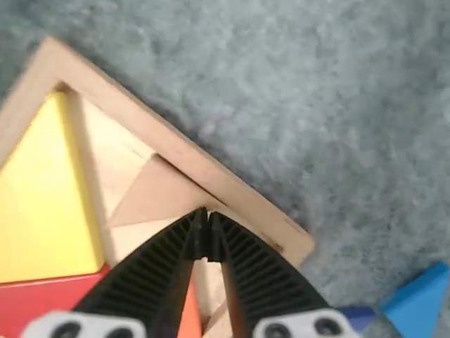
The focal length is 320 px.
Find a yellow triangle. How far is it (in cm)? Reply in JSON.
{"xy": [42, 198], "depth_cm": 11.8}
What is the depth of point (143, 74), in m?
0.115
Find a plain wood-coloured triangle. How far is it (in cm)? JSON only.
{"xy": [151, 193], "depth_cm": 12.5}
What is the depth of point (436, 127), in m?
0.127
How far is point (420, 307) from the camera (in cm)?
14.1
